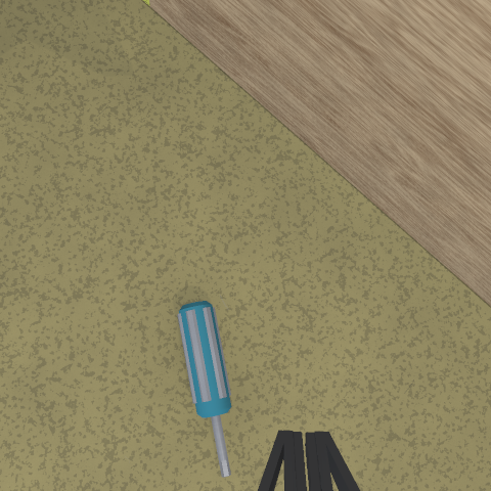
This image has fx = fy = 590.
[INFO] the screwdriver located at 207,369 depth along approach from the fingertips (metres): 0.210
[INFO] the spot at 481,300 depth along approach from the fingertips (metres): 0.283
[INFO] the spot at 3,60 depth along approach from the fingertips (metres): 0.312
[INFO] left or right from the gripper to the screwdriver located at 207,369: left
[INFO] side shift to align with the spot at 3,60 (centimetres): left 20.5
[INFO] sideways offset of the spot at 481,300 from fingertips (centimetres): right 14.6
